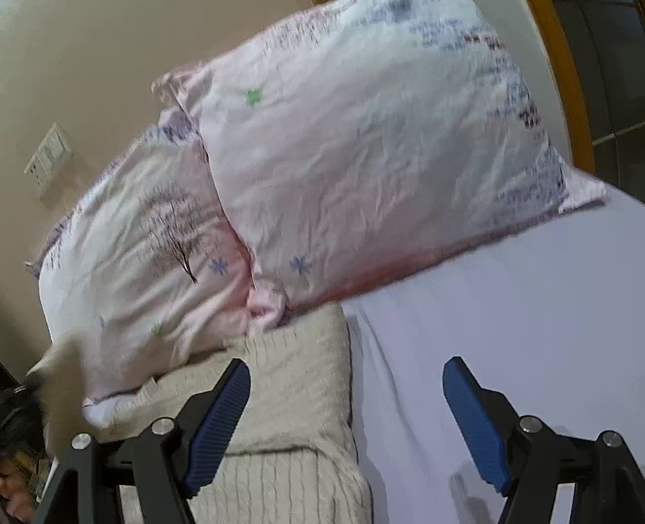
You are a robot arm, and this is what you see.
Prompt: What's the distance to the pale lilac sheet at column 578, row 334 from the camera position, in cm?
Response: 18.4

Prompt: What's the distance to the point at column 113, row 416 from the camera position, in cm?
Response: 39.7

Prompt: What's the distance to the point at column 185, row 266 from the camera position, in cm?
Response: 37.5

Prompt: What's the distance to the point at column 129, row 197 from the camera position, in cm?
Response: 38.2

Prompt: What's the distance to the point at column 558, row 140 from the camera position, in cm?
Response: 44.9

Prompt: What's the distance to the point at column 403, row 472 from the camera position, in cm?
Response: 18.1

